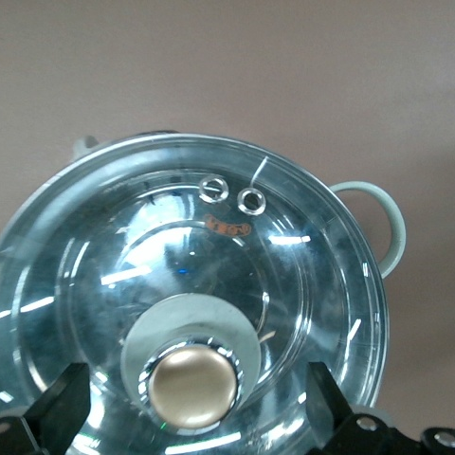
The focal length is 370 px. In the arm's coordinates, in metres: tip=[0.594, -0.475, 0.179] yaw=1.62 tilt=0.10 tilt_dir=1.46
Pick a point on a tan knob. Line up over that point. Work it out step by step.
Tan knob: pixel (193, 384)
Where the gripper would land: (198, 370)
Gap right in the image ≈ -0.003 m
Gap up in the image ≈ -0.004 m
Image right, in the arm's axes = (cos(yaw), sin(yaw)) = (cos(1.62), sin(1.62)) = (-0.049, 0.999)
Image up, in the arm's axes = (-sin(yaw), cos(yaw)) = (-0.999, -0.049)
Move = gap right × image right + gap up × image up = -0.003 × (-0.049, 0.999) + (-0.004) × (-0.999, -0.049) = (0.004, -0.003) m
Target = tip + move = (0.594, -0.475) + (0.004, -0.003) = (0.598, -0.478) m
Distance to move = √(0.004² + (-0.003)²) = 0.005 m
Lined up before moving (within 0.02 m)? 0.005 < 0.02, so yes
